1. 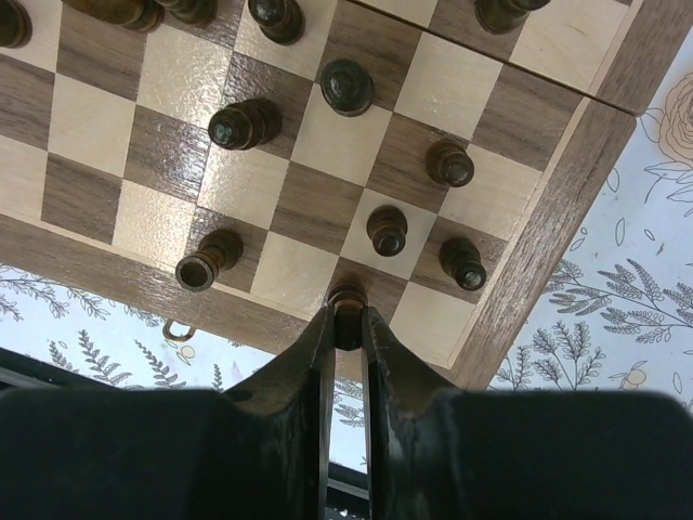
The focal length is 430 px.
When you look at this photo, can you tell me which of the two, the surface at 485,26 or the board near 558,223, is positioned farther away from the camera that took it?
The board near 558,223.
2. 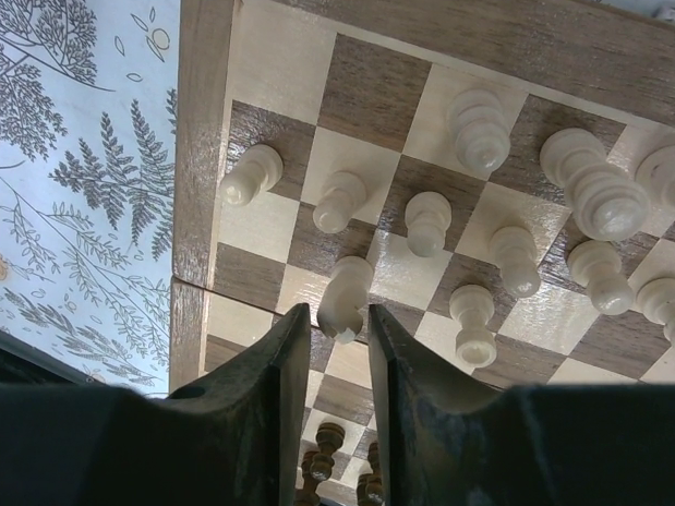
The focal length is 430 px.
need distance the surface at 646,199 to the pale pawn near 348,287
0.092m.
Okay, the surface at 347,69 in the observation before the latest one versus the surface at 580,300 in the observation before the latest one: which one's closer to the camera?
The surface at 347,69 in the observation before the latest one.
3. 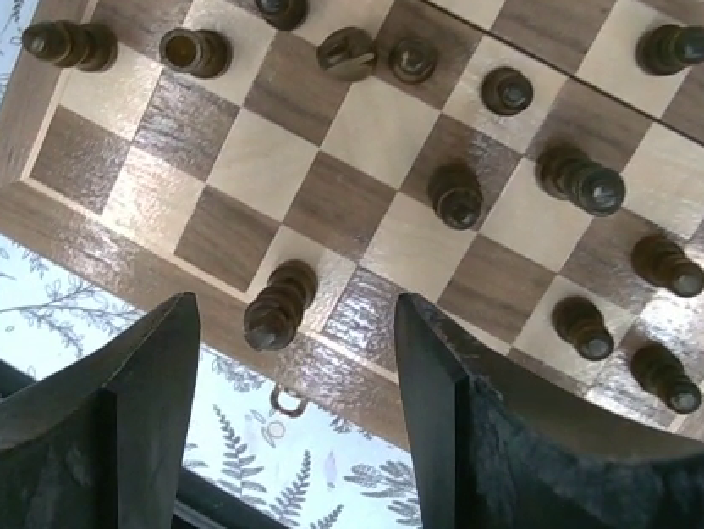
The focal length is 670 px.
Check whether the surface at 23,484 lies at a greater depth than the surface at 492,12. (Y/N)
N.
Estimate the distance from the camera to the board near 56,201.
0.238m.
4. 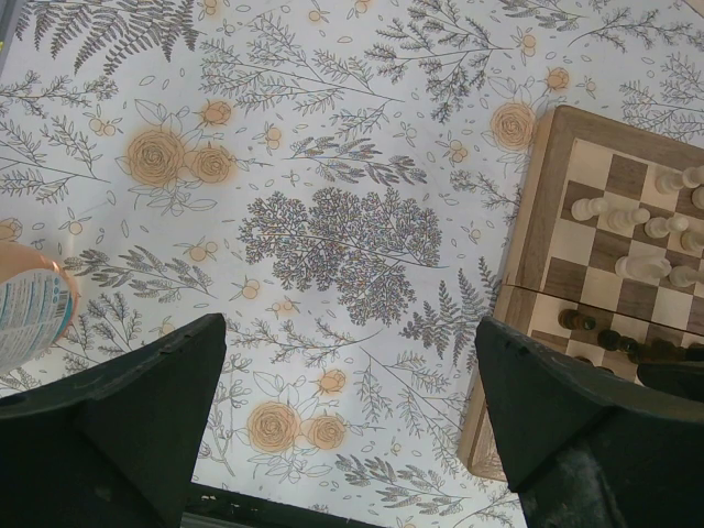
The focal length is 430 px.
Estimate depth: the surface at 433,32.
0.338m.
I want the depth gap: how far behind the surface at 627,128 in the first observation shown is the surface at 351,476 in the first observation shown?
0.094m.
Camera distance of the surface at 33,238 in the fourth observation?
0.307m.
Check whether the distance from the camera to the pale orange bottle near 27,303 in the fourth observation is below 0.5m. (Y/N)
Y.
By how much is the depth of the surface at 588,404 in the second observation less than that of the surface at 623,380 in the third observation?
0.209m.
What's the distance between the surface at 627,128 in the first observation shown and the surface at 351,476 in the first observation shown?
0.222m.
